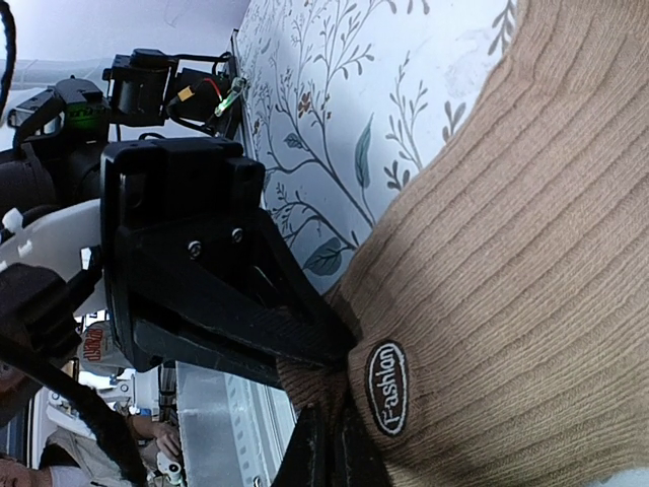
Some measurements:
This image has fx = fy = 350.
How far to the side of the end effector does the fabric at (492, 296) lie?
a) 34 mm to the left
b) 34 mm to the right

b) 34 mm to the right

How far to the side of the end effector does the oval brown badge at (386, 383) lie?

15 mm to the right

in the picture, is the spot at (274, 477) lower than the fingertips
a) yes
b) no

a) yes

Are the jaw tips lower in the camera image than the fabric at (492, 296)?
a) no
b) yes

b) yes

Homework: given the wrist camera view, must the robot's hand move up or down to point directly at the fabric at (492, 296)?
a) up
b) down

a) up

